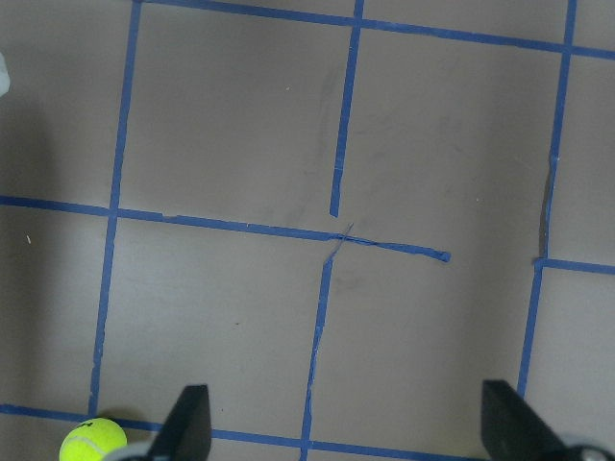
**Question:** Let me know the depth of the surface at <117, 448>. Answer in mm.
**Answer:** The camera is 463 mm from the surface at <117, 448>.

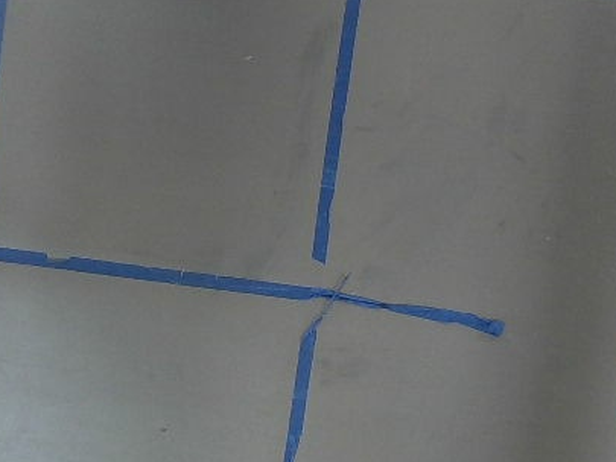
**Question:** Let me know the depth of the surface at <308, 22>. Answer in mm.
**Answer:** The camera is 503 mm from the surface at <308, 22>.

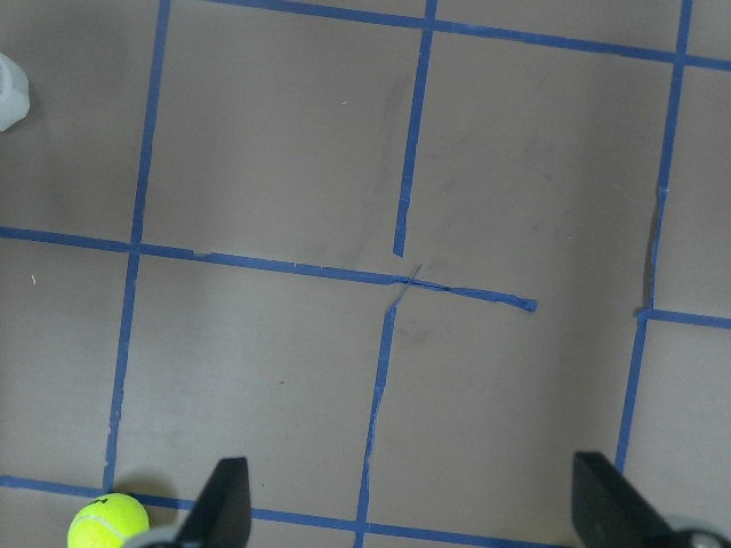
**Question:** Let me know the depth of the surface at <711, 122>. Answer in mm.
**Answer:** The camera is 493 mm from the surface at <711, 122>.

